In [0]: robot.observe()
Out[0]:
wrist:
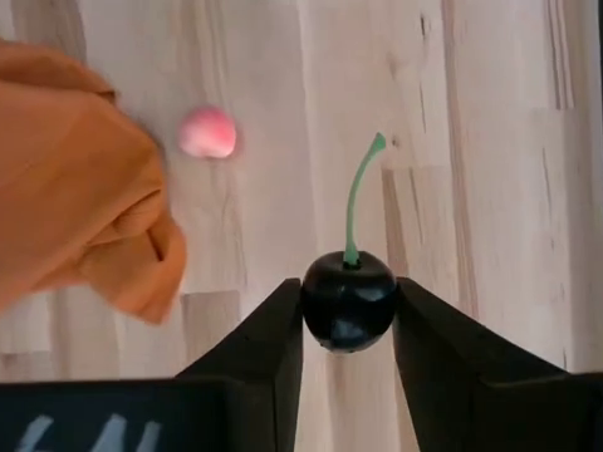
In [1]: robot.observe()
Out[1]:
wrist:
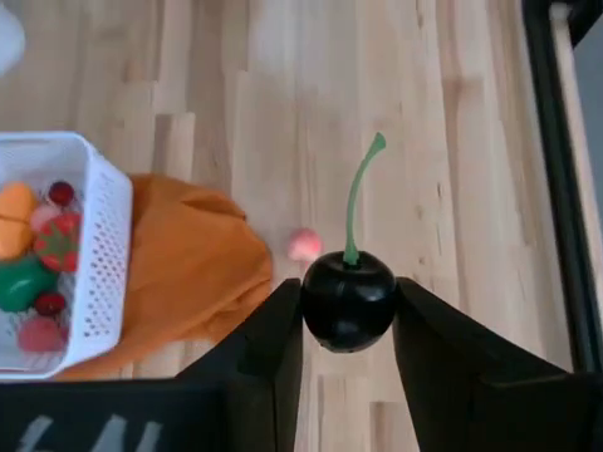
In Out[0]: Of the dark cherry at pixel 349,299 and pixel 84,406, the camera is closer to pixel 84,406.
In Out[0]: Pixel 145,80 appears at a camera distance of 259 millimetres.
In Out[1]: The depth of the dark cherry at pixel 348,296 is 94 millimetres.
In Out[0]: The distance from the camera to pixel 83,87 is 242 millimetres.
